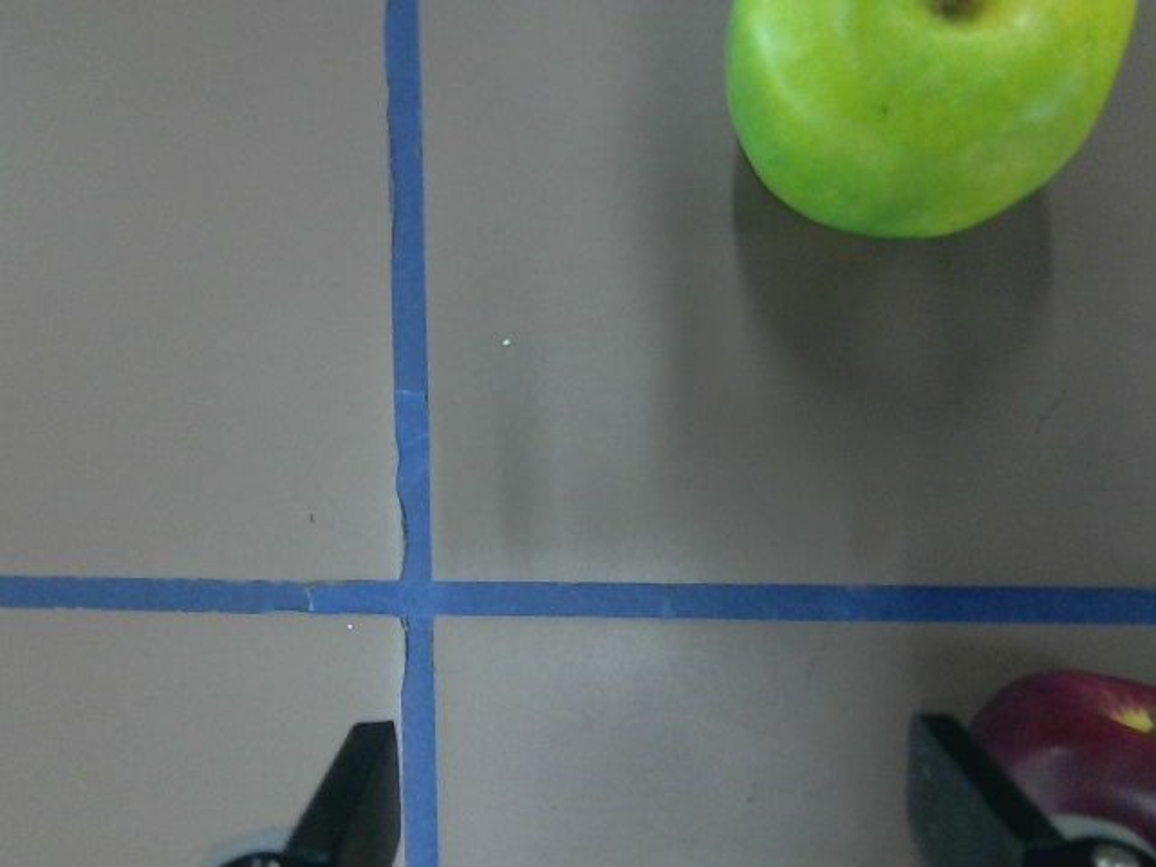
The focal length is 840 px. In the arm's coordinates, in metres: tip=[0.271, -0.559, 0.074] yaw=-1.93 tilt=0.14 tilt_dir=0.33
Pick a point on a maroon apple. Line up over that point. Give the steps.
Maroon apple: pixel (1084, 741)
Where the gripper would land: (653, 640)
Error right in the image ~ 0.092 m
Error up in the image ~ -0.009 m
Image right, in the arm's axes = (cos(yaw), sin(yaw)) = (cos(-1.93), sin(-1.93)) = (-0.352, -0.936)
Image up, in the arm's axes = (-sin(yaw), cos(yaw)) = (0.936, -0.352)
Move = error right * image right + error up * image up = 0.092 * (-0.352, -0.936) + (-0.009) * (0.936, -0.352) = (-0.041, -0.083) m
Target = tip + move = (0.271, -0.559) + (-0.041, -0.083) = (0.230, -0.642) m
Length of the move = sqrt((-0.041)**2 + (-0.083)**2) = 0.093 m
Lined up to begin with (within 0.02 m)? 0.093 >= 0.02, so no
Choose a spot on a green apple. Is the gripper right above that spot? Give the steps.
Green apple: pixel (922, 109)
Where the gripper would land: (653, 640)
Error right in the image ~ 0.054 m
Error up in the image ~ 0.118 m
Image right, in the arm's axes = (cos(yaw), sin(yaw)) = (cos(-1.93), sin(-1.93)) = (-0.352, -0.936)
Image up, in the arm's axes = (-sin(yaw), cos(yaw)) = (0.936, -0.352)
Move = error right * image right + error up * image up = 0.054 * (-0.352, -0.936) + 0.118 * (0.936, -0.352) = (0.091, -0.092) m
Target = tip + move = (0.271, -0.559) + (0.091, -0.092) = (0.362, -0.651) m
Length of the move = sqrt(0.091**2 + (-0.092)**2) = 0.129 m
Lined up (within 0.02 m)? 0.129 >= 0.02, so no
